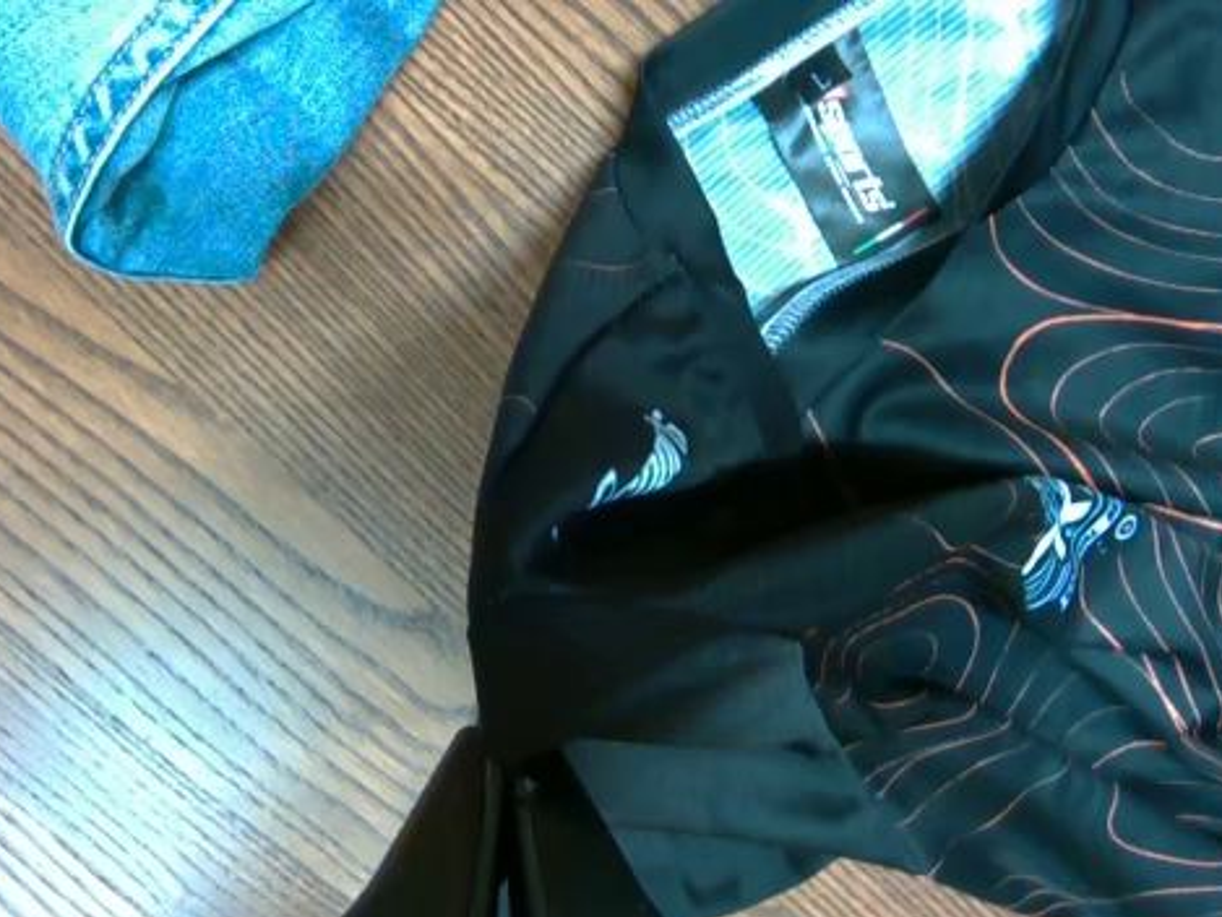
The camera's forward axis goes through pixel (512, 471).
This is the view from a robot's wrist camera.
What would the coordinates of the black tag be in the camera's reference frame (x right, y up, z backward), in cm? (8.4, 8.8, -21.8)
